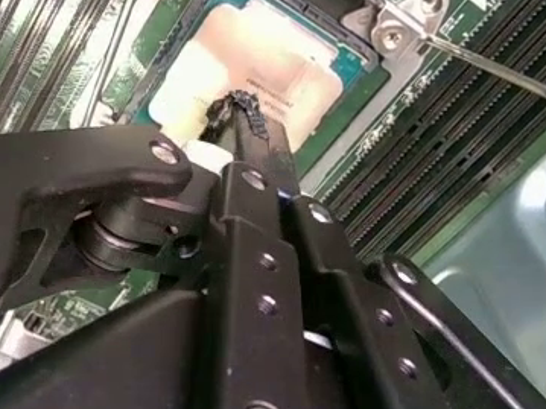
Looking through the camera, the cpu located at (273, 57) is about 16.0cm away.
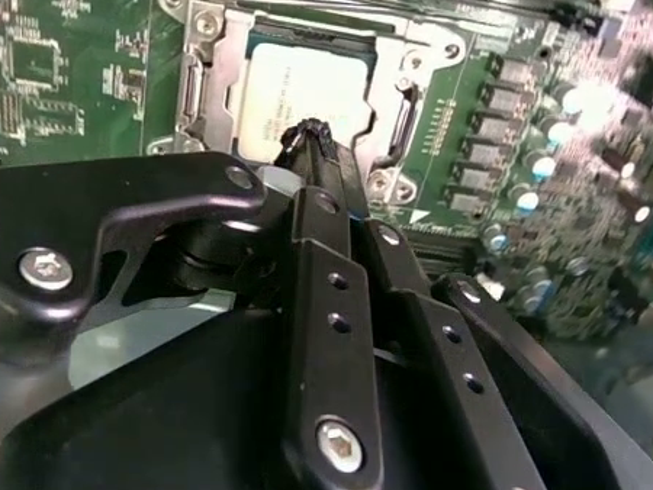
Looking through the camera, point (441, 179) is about 22.5cm away.
